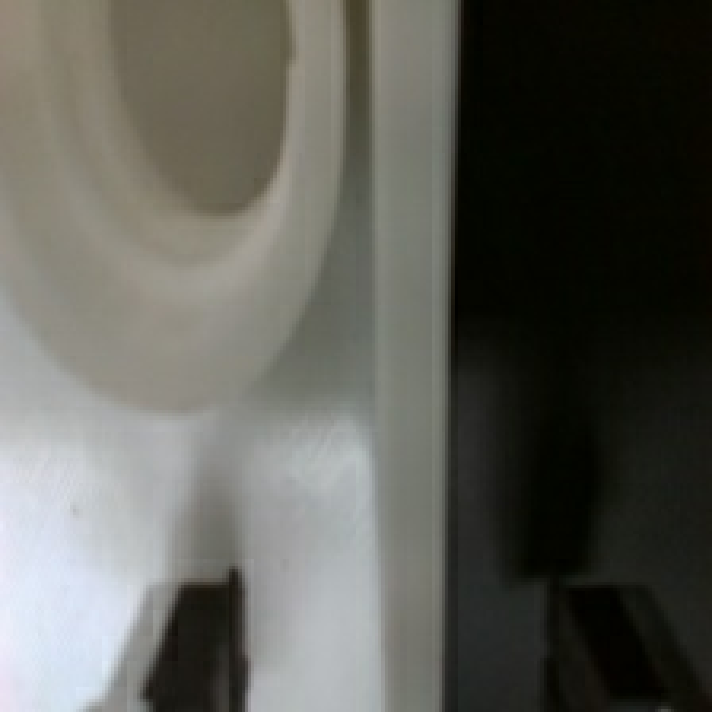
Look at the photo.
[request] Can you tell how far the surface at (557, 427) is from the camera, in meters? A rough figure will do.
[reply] 0.09 meters.
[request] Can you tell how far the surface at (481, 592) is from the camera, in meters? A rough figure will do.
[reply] 0.09 meters.
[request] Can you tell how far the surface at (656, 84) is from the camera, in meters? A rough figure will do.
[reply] 0.07 meters.
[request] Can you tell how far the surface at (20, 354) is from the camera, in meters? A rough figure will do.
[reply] 0.08 meters.
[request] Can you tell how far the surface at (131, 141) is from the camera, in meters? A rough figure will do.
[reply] 0.07 meters.
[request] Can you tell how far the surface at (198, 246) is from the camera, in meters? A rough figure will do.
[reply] 0.07 meters.
